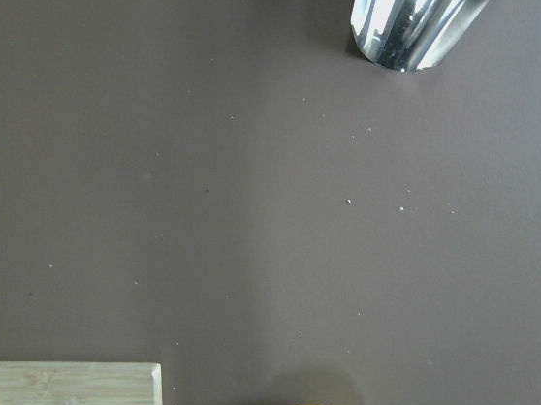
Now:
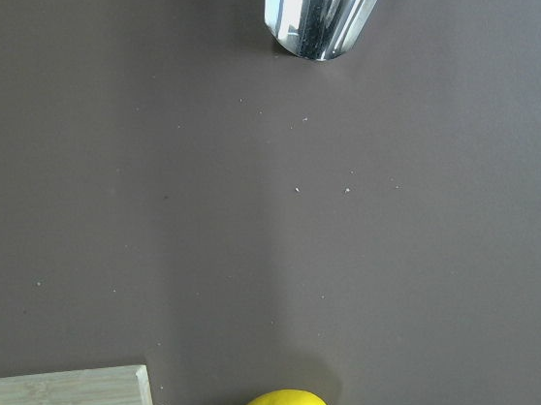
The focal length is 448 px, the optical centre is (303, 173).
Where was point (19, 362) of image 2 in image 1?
[18, 347]
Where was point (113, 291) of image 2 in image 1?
[135, 283]
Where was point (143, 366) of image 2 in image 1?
[158, 365]
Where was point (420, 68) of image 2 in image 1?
[495, 94]
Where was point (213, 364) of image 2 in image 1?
[233, 370]
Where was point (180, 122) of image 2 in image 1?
[235, 113]
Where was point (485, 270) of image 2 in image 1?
[523, 306]
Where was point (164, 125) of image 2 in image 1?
[216, 113]
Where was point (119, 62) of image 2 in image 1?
[175, 37]
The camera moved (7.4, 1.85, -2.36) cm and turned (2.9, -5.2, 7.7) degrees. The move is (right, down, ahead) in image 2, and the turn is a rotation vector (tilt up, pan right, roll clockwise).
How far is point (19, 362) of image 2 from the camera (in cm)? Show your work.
Same point in image 1: (18, 347)
Lens distortion: small
Without the rotation = (18, 347) rotated by (-2.9, 5.2, -7.7) degrees = (92, 398)
Parallax in x = 92 - 19 = 73 px
Pixels from centre = 92 - 303 = -211 px
Depth = (focal length · move right - pixels from centre · move ahead) / parallax = (448 · 7.4 - (-211) · (-2.36)) / 73 = (3315.2 - 497.96) / 73 = 2817.24 / 73 = 38.6 cm
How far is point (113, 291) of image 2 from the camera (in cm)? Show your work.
Same point in image 1: (135, 283)
Lens distortion: small
Without the rotation = (135, 283) rotated by (-2.9, 5.2, -7.7) degrees = (195, 323)
Parallax in x = 195 - 113 = 82 px
Pixels from centre = 195 - 303 = -108 px
Depth = (focal length · move right - pixels from centre · move ahead) / parallax = (448 · 7.4 - (-108) · (-2.36)) / 82 = (3315.2 - 254.88) / 82 = 3060.32 / 82 = 37.3 cm
